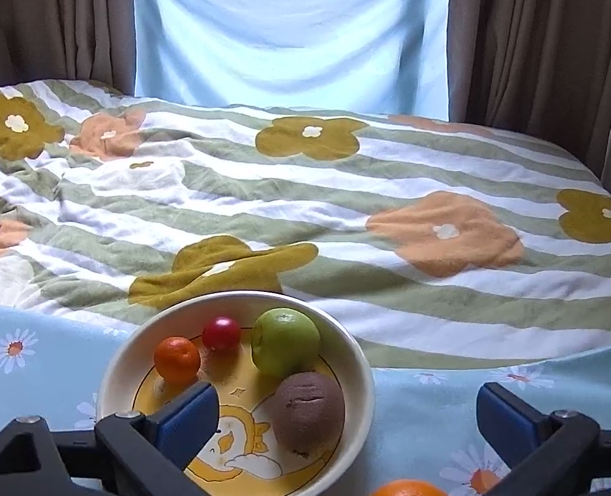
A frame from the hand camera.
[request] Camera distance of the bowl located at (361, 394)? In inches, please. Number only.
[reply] 12.0
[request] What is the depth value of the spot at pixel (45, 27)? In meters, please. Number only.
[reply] 1.313
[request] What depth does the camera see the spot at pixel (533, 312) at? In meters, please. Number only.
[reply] 0.641
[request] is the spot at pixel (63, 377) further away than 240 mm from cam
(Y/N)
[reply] Y
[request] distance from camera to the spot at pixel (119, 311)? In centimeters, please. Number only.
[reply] 65.8
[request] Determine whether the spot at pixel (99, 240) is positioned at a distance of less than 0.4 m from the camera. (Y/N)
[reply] N
